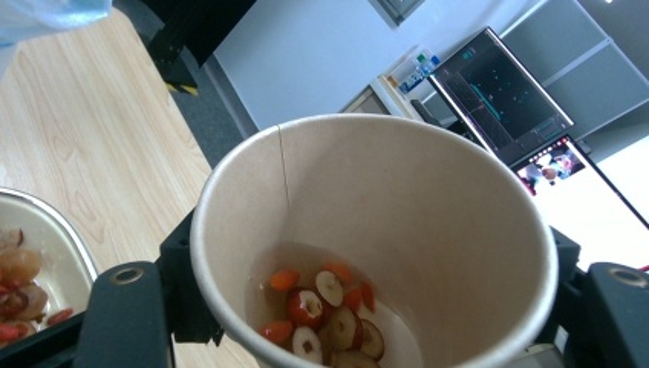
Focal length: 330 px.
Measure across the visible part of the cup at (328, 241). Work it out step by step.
Physical size ≈ 7.3 cm
Opposite edges: (190, 241), (551, 241)
Size in pixels = 551 − 190 = 361 px
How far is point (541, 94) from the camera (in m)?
1.55
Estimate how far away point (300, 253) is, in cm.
12.4
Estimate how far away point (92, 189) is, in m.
0.35
